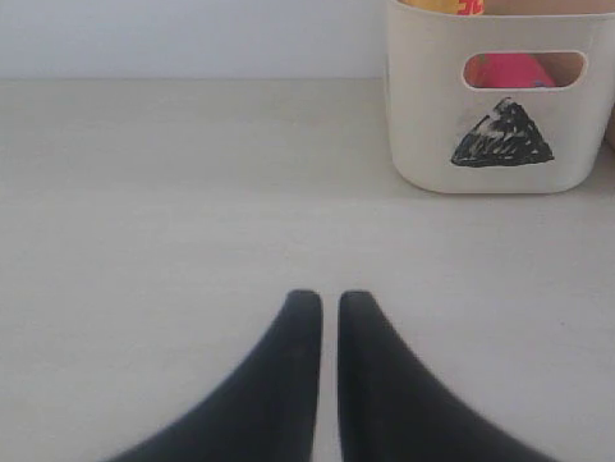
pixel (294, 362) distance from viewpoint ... 8.9 centimeters
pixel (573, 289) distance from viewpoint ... 40.1 centimeters
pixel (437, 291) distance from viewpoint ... 40.8 centimeters
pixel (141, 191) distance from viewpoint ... 52.2 centimeters
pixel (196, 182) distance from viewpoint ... 52.8 centimeters
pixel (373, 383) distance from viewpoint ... 8.3 centimeters
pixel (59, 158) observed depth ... 57.4 centimeters
